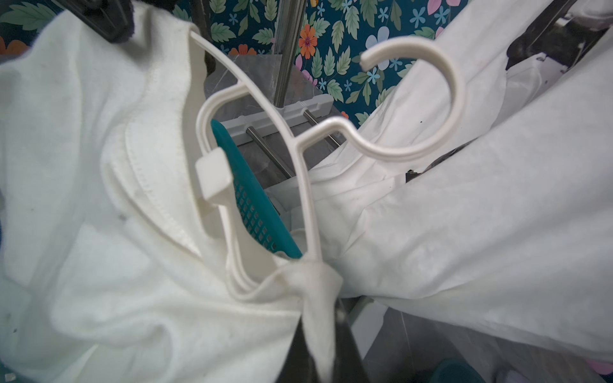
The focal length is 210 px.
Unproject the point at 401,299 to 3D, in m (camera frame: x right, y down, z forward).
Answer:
(0.091, 0.111, 0.228)

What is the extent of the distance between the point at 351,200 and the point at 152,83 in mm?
255

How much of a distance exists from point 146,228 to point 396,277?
229mm

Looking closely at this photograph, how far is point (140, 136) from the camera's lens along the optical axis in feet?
0.344

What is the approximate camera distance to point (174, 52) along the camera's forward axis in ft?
0.425

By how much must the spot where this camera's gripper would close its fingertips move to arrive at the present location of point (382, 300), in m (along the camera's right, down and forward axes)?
(0.075, 0.070, 0.150)

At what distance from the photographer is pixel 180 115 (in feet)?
0.359

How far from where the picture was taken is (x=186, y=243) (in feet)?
0.307

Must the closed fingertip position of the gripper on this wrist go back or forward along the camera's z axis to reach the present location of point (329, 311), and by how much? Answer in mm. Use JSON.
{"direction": "back", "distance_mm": 25}

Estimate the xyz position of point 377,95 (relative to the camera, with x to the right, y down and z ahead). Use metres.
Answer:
(0.163, -0.229, 0.576)

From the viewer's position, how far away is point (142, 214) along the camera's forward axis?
95 mm

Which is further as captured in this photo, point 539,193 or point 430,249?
point 430,249

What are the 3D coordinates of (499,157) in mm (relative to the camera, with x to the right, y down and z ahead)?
(154, -23, 181)

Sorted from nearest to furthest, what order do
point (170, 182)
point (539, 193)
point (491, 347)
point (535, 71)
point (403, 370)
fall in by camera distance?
point (170, 182) < point (539, 193) < point (535, 71) < point (403, 370) < point (491, 347)

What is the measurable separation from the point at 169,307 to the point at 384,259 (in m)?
0.217

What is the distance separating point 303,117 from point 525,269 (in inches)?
18.57

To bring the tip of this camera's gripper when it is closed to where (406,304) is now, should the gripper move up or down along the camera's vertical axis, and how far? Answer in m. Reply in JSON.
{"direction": "down", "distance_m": 0.063}

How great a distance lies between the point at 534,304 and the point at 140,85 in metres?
0.289

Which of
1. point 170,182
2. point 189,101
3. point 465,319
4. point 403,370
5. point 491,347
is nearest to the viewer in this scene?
point 170,182

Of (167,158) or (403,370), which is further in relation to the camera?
(403,370)

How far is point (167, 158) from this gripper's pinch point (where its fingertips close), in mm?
94

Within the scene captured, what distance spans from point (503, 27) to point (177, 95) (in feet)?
1.068

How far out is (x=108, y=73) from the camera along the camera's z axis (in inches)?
5.56

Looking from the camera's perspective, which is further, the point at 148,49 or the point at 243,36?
the point at 243,36

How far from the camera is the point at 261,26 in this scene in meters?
0.693

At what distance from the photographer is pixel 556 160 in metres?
0.153

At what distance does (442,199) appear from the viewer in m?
0.216
